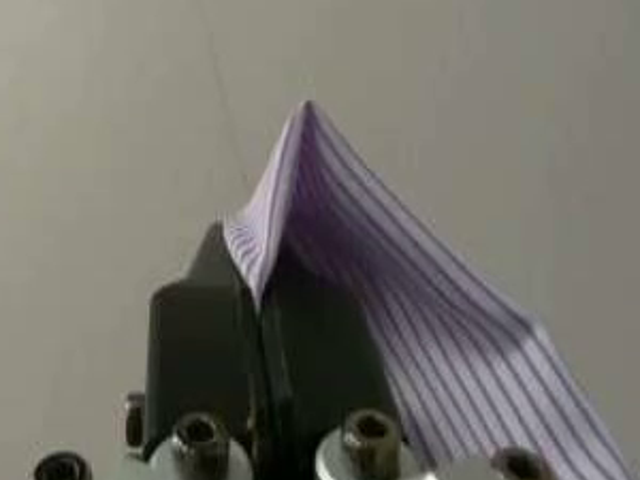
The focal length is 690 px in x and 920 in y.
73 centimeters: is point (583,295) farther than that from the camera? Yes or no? No
